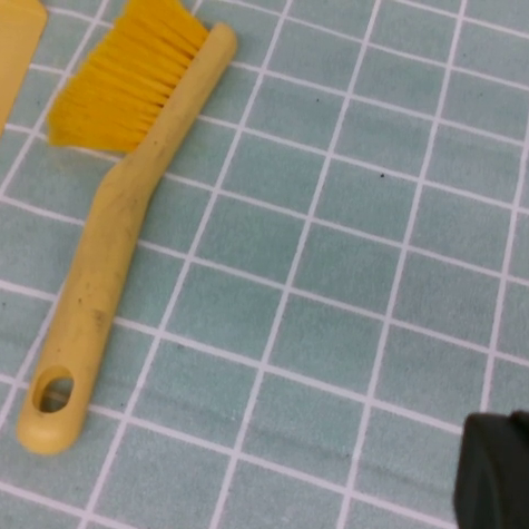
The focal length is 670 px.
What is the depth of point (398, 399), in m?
0.300
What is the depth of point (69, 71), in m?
0.360
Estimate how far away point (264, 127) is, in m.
0.355
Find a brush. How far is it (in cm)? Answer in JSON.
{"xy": [135, 99], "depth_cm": 33.9}
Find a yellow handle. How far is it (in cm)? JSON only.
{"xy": [70, 359], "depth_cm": 27.6}
